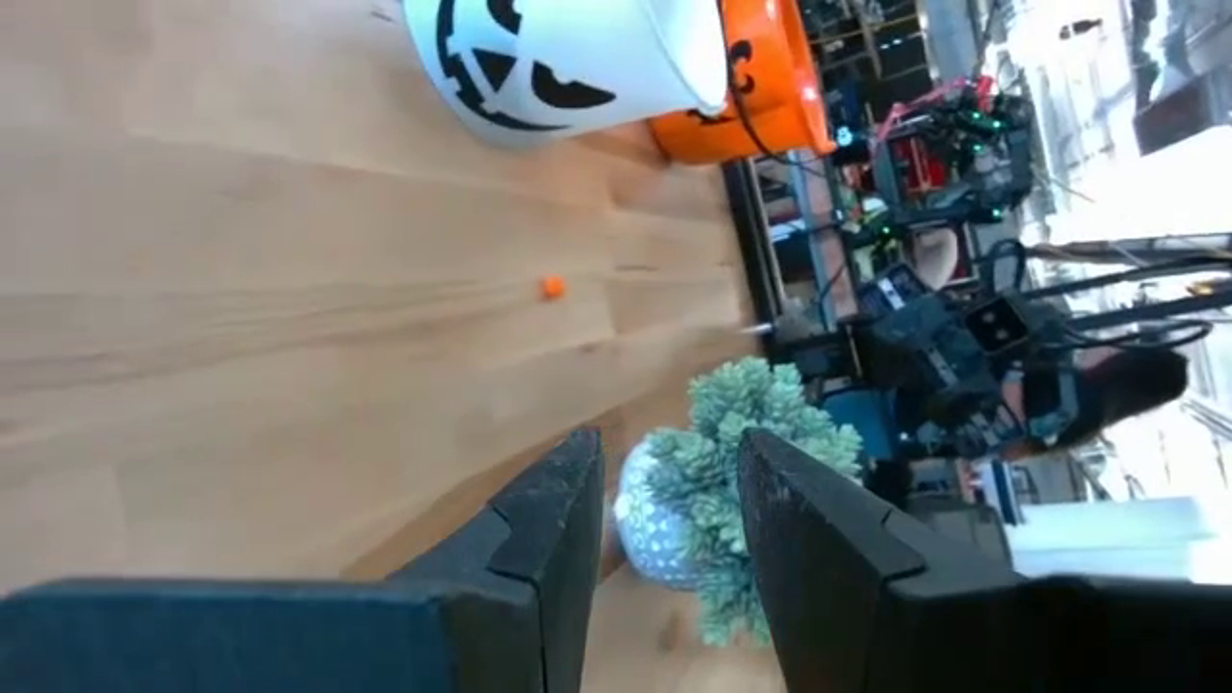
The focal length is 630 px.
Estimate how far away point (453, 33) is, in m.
0.28
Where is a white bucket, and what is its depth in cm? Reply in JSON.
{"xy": [549, 68], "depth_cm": 28.1}
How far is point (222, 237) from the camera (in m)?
0.20
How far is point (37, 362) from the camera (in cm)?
15.1
